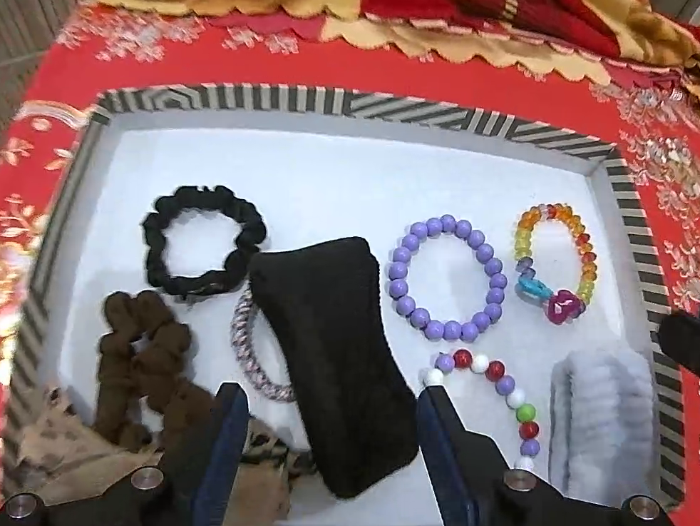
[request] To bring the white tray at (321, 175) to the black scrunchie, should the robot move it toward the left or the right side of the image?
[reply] left
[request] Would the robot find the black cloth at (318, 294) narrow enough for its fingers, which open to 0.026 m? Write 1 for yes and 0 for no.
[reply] 0
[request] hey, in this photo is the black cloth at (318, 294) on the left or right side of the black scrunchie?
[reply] right
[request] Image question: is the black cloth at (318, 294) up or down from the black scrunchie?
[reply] down
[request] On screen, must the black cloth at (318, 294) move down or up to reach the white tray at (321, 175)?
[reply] up
